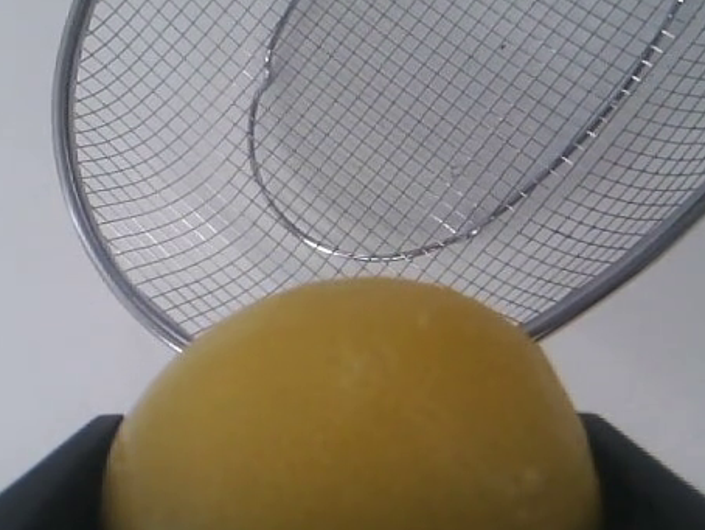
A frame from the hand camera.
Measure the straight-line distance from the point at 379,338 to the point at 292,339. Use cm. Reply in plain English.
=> The real-world distance between the point at 379,338 and the point at 292,339 is approximately 1.0 cm.
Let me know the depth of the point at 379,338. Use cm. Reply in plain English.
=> The point at 379,338 sits 9.0 cm from the camera.
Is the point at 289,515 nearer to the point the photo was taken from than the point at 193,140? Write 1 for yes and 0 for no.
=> 1
